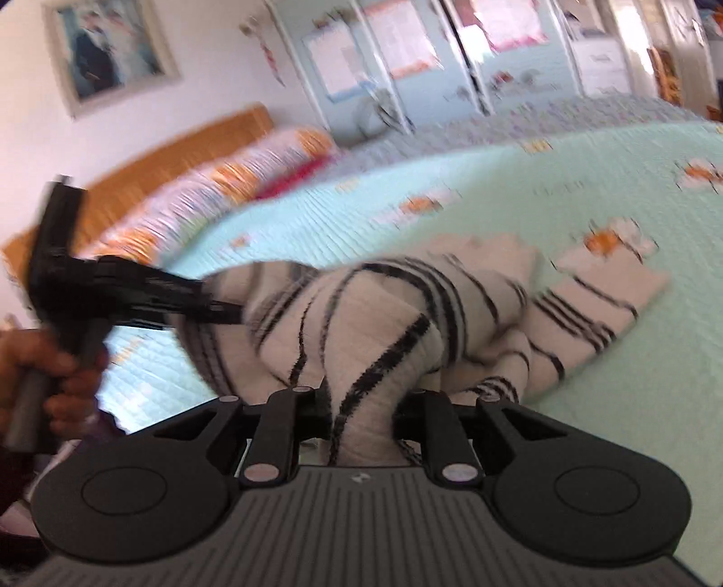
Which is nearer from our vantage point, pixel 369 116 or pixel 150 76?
pixel 150 76

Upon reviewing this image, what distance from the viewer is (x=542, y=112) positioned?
3.348 feet

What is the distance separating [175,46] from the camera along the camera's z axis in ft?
4.70

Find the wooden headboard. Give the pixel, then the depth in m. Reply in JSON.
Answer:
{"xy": [181, 154], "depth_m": 1.448}

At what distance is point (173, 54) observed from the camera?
1.44 meters

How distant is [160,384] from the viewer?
0.45 m

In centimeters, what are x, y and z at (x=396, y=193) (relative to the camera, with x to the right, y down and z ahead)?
(7.7, -23.8, 76.2)

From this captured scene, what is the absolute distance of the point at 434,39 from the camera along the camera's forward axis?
184.8 centimetres

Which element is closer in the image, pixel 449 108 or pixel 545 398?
pixel 545 398

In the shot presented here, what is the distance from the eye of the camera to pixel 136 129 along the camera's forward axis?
4.400 feet

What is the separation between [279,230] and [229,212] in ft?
1.64

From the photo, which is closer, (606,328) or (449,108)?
(606,328)

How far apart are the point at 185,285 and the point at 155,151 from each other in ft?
5.27

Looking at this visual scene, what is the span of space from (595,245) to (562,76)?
221.3cm

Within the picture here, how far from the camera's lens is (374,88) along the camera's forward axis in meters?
2.27

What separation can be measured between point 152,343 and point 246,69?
7.242 ft

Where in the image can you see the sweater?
(384,316)

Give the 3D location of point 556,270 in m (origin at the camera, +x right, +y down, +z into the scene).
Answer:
(0.204, -0.026, 0.314)

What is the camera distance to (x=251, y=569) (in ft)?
0.11
